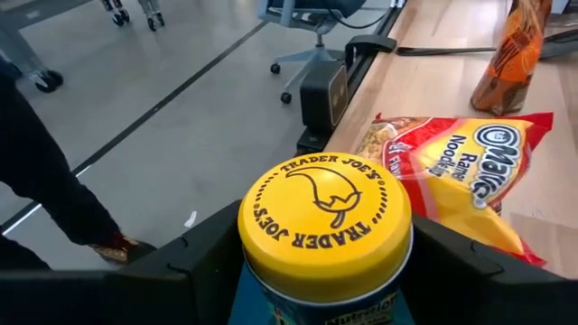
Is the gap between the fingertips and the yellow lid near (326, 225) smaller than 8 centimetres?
yes
